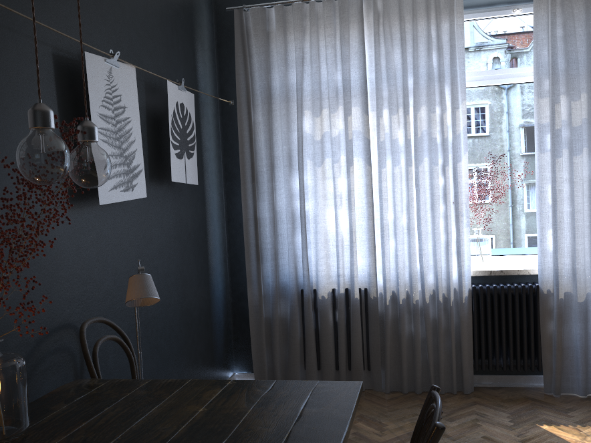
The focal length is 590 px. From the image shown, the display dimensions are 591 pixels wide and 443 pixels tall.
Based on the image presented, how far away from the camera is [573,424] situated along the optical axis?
340cm

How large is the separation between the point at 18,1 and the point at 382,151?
2446mm

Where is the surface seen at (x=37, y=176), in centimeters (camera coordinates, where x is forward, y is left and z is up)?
(126, 55, 10)

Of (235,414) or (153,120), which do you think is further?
(153,120)

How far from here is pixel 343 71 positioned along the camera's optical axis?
13.5ft

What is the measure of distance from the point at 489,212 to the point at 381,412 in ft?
5.48

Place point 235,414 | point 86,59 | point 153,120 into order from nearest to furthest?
point 235,414 < point 86,59 < point 153,120

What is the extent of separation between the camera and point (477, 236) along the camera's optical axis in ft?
13.7

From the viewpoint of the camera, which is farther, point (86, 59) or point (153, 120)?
point (153, 120)

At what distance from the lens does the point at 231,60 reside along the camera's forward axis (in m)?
4.50

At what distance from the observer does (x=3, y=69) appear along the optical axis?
7.20 ft

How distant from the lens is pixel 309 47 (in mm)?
4221

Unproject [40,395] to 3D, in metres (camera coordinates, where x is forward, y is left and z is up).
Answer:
(2.29, 0.99, -0.68)

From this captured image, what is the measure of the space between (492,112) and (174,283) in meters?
2.57

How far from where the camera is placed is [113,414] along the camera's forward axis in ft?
6.11

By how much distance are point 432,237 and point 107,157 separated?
9.50 ft

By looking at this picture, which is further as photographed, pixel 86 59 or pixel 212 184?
pixel 212 184

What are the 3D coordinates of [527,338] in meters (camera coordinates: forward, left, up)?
(4.10, -1.62, -0.82)

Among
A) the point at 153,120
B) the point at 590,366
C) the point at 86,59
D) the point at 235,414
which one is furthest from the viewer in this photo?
the point at 590,366

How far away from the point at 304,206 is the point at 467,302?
1311mm

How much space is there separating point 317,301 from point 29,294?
92.2 inches

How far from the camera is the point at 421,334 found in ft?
13.5

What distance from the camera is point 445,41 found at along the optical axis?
403 cm
